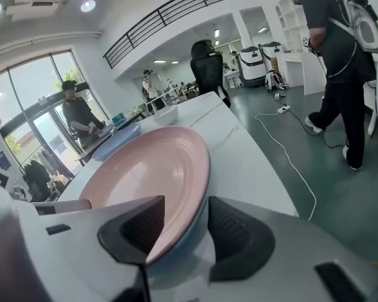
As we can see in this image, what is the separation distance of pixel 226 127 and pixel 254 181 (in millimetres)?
138

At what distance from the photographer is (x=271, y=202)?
9.7 cm

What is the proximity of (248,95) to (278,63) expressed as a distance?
105.7cm

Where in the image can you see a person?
(337, 52)

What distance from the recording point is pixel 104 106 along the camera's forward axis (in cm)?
371.5

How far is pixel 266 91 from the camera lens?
205.9 cm

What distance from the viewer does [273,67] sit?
1.937 metres

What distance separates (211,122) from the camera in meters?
0.274

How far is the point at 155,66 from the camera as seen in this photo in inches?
212.17

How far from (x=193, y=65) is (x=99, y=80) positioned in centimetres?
495.7

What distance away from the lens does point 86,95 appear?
3249 millimetres

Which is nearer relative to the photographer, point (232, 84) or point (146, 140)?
point (146, 140)

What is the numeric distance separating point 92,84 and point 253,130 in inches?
214.47

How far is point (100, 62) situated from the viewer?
3.317 metres

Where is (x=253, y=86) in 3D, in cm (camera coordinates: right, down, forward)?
(178.0, -175.6, 261.7)

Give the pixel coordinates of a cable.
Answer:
(293, 164)

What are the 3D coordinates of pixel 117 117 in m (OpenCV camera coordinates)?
(-2.290, -1.036, 3.167)

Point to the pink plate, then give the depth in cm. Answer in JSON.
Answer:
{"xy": [144, 177], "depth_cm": 15.5}

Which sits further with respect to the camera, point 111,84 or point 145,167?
point 111,84

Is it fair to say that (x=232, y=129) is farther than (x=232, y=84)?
No
